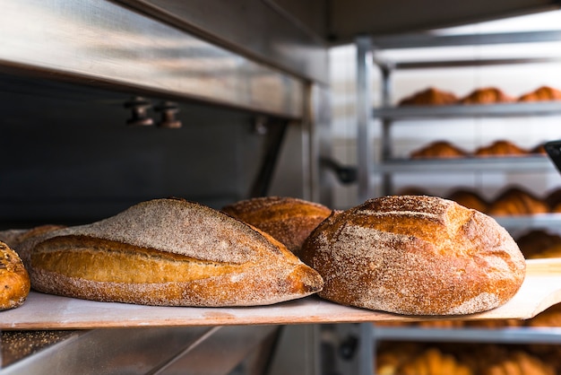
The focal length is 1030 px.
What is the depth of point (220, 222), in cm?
103.4
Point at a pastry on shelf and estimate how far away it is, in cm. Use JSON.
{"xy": [429, 98], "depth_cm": 205.1}
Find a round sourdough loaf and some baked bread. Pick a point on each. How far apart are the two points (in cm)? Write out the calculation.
Round sourdough loaf: pixel (416, 257), depth ~ 100.9 cm
Baked bread: pixel (168, 260), depth ~ 101.9 cm
Difference across the image ~ 24.4 cm
Depth difference = 101.9 - 100.9 = 1.0 cm
Distance = sqrt(difference across the image**2 + depth difference**2) = sqrt(24.4**2 + 1.0**2) = 24.4 cm
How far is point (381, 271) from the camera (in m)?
1.013
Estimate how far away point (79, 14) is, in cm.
102.3
